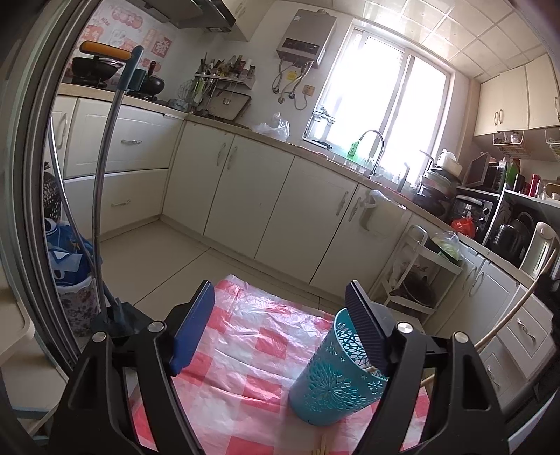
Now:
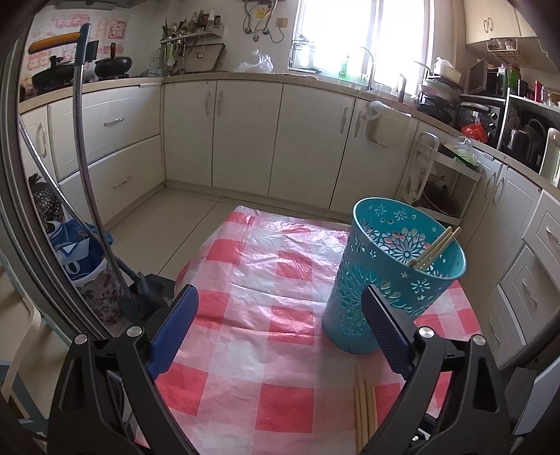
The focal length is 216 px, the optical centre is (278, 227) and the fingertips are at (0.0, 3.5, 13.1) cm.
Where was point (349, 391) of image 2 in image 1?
[306, 452]
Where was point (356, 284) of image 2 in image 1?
[324, 375]
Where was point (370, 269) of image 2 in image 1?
[338, 368]
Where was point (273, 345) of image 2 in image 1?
[244, 408]
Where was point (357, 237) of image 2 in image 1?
[332, 343]
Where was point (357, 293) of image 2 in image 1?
[324, 382]
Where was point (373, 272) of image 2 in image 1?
[340, 371]
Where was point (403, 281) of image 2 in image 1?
[362, 380]
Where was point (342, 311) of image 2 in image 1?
[308, 392]
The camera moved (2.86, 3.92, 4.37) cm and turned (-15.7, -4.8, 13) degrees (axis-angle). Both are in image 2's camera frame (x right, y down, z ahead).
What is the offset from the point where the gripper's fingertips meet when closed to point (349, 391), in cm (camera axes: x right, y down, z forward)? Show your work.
Match in image 1: (306, 452)
Lens distortion: too large to triangulate
Depth ≈ 18.0 cm
Right of the camera ≈ 7.9 cm
Down from the camera ≈ 18.3 cm
Offset = (right, down, depth) - fingertips = (7.9, 18.3, 18.0) - (0.0, 3.5, 13.1) = (7.9, 14.8, 4.9) cm
Between the fingers? no
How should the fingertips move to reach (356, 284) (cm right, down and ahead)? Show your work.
Match in image 1: (324, 375)
Lens distortion: too large to triangulate
Depth ≈ 18.2 cm
Right of the camera ≈ 7.0 cm
Down from the camera ≈ 5.1 cm
Offset = (right, down, depth) - fingertips = (7.0, 5.1, 18.2) - (0.0, 3.5, 13.1) = (7.0, 1.6, 5.1) cm
Between the fingers? no
